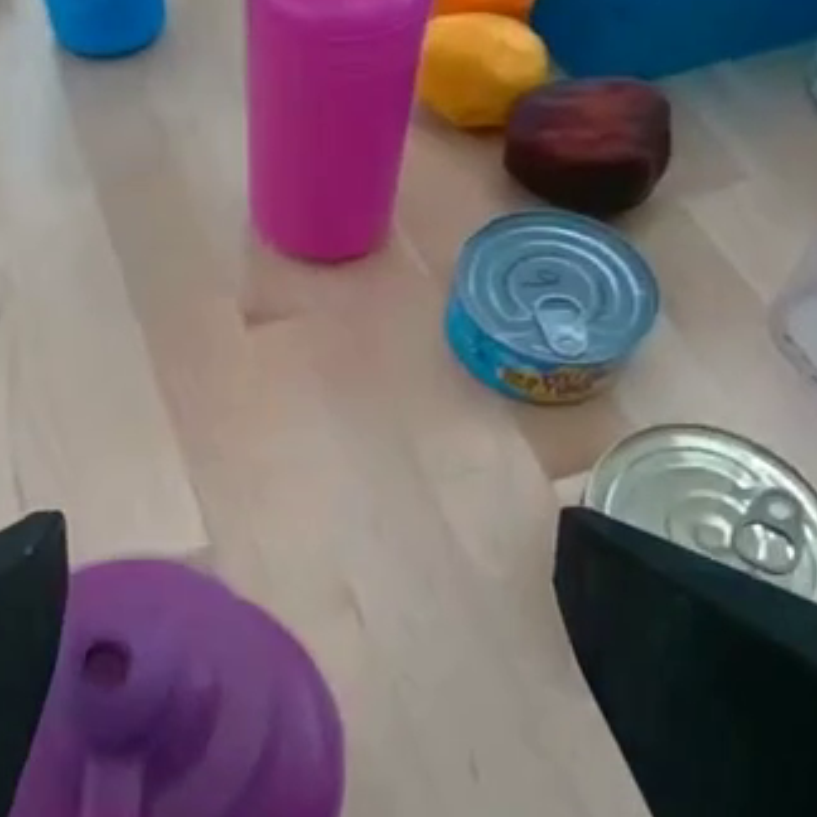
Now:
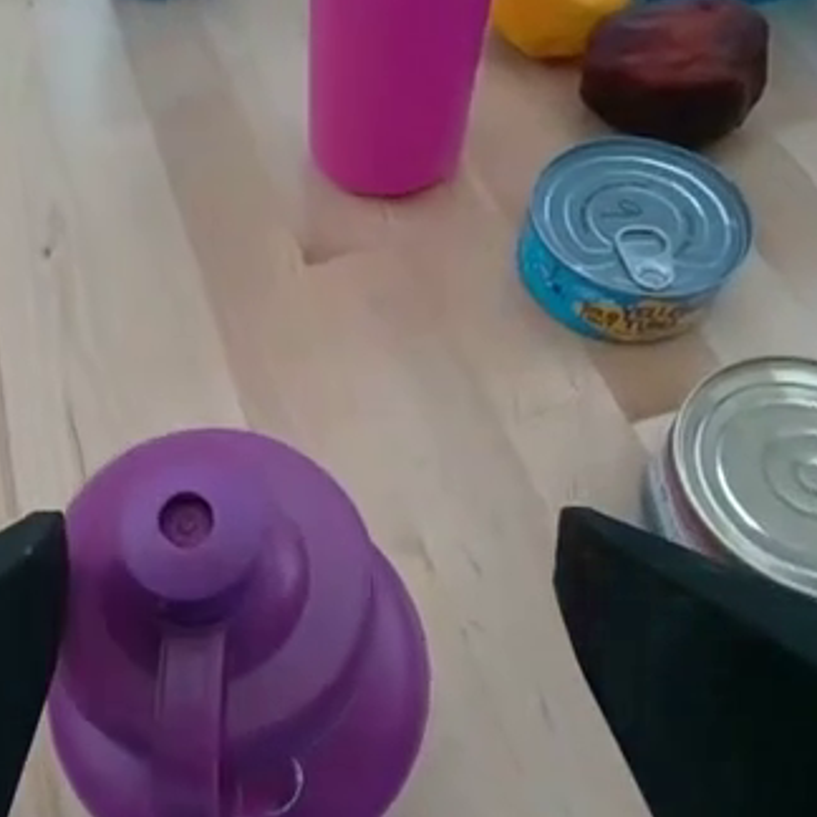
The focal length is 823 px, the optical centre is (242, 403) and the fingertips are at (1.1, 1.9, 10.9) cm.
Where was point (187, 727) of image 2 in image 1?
out of view
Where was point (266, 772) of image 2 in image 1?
out of view
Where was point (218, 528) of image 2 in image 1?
[133, 673]
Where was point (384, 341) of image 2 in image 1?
[321, 403]
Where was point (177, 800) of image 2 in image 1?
out of view
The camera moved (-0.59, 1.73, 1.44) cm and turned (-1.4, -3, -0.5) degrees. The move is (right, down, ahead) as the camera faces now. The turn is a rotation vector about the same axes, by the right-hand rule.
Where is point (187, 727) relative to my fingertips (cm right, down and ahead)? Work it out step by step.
Same point in image 1: out of view, so can't triangulate
Depth by eye ≈ 9.5 cm
Right of the camera = (x − centre x) × depth / focal length = (187 − 242) × 9.5 / 823 = -0.6 cm
Down from the camera = (y − centre y) × depth / focal length = (727 − 403) × 9.5 / 823 = 3.7 cm
Offset = (right, down, depth) − fingertips = (-0.6, 3.7, 9.5) − (1.1, 1.9, 10.9) = (-1.7, 1.8, -1.4) cm
Between the fingers? maybe
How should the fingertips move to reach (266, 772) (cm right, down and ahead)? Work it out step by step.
Same point in image 1: out of view, so can't triangulate
Depth by eye ≈ 11.1 cm
Right of the camera = (x − centre x) × depth / focal length = (266 − 242) × 11.1 / 823 = 0.3 cm
Down from the camera = (y − centre y) × depth / focal length = (772 − 403) × 11.1 / 823 = 5.0 cm
Offset = (right, down, depth) − fingertips = (0.3, 5.0, 11.1) − (1.1, 1.9, 10.9) = (-0.8, 3.1, 0.2) cm
Between the fingers? no
